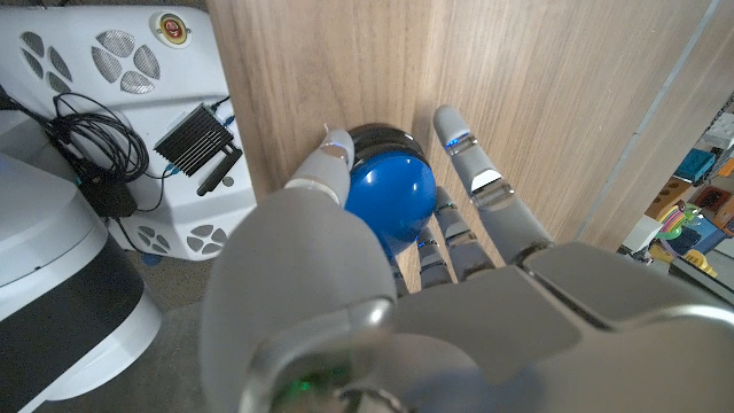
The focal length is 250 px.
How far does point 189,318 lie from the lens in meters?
1.135

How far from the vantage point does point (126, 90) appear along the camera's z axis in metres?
0.496

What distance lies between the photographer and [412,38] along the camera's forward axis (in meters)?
0.139

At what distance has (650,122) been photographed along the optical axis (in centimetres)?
30.9

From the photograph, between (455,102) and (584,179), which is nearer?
(455,102)

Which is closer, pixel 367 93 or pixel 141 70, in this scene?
pixel 367 93

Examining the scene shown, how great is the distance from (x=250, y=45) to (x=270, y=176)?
57 millimetres

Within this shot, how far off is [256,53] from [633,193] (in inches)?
21.64

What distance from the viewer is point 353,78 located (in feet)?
0.444

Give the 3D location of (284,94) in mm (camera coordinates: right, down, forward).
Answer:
(-41, -56, 125)

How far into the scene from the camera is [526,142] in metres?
0.225

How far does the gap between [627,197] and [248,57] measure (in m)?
0.541

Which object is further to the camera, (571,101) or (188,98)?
(188,98)

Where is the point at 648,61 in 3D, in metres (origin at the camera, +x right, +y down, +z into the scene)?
(0.271, -0.140, 0.246)

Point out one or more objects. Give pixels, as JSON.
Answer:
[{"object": "button", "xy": [390, 197]}]

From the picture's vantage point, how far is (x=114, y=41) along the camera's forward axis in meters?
0.459

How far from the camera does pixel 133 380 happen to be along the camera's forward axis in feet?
3.050

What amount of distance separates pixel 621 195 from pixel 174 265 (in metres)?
1.394
